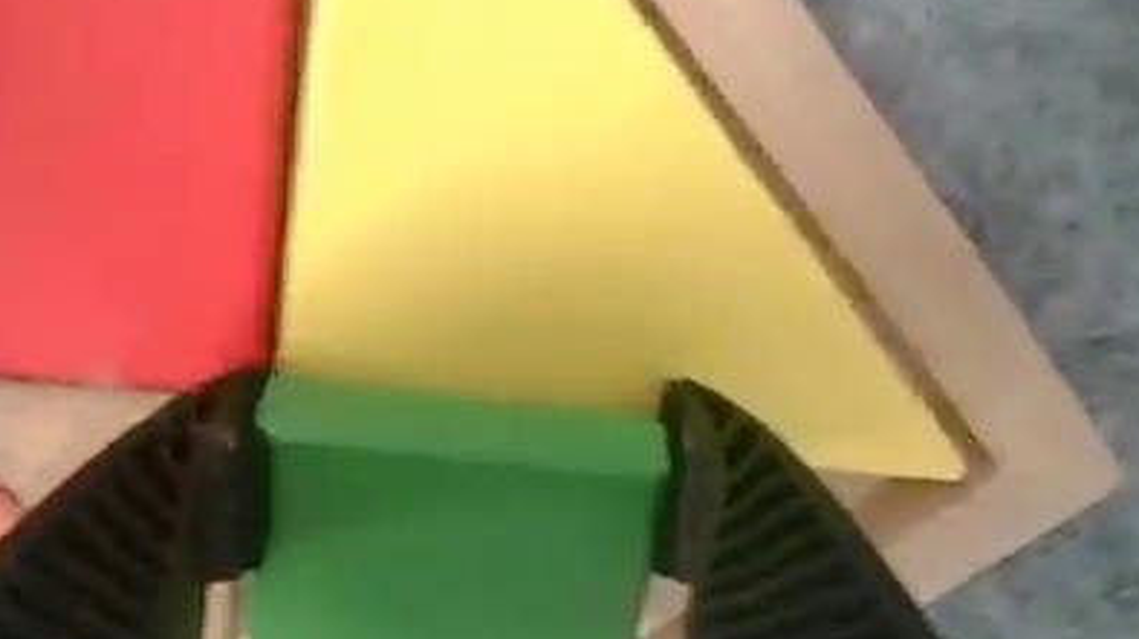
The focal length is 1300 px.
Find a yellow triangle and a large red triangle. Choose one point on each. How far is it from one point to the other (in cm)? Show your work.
Yellow triangle: pixel (533, 218), depth: about 11.5 cm
Large red triangle: pixel (13, 169), depth: about 11.2 cm
Difference in the image plane: about 4.5 cm
Depth difference = 11.5 - 11.2 = 0.3 cm
Distance = sqrt(difference in the image plane^2 + depth difference^2) = sqrt(4.5^2 + 0.3^2) = 4.5 cm
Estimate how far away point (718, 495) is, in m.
0.10
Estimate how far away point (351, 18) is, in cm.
10.8
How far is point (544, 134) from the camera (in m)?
0.11
